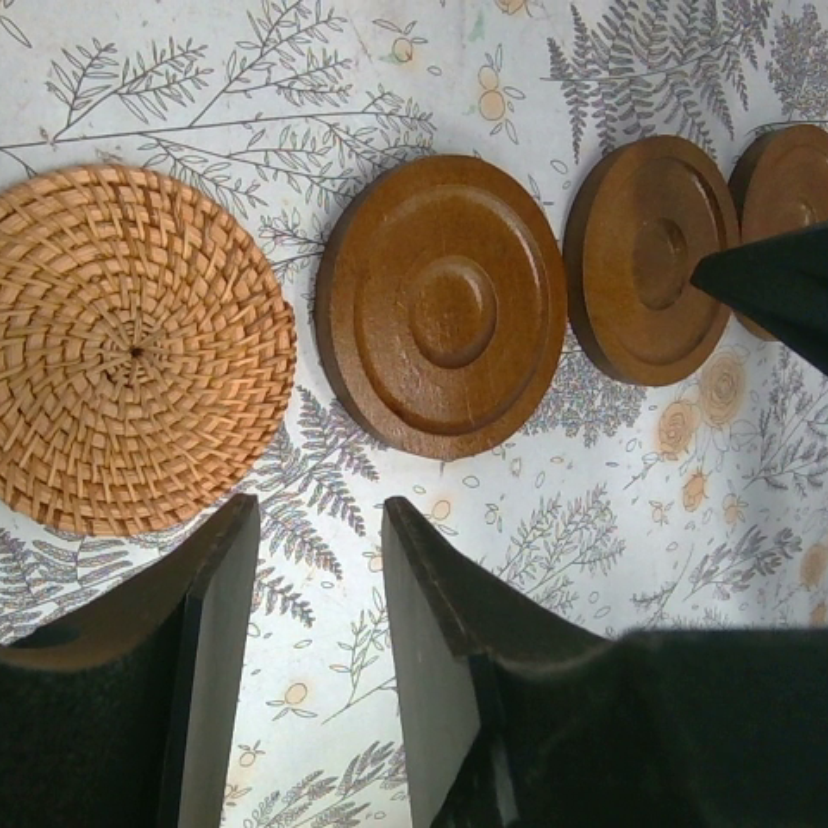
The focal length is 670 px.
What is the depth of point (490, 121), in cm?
25.4
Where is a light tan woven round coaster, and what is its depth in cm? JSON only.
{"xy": [109, 323], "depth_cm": 19.2}
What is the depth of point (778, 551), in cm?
39.3
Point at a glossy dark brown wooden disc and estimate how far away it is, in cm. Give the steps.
Location: (442, 301)
Edge pixels: (440, 157), (440, 457)
Size in the image = 457 - 157 = 300 px
Physical size: about 10.6 cm
Distance from the camera = focal length * physical size / size in the image = 670 * 10.6 / 300 = 23.7 cm
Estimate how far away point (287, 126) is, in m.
0.215
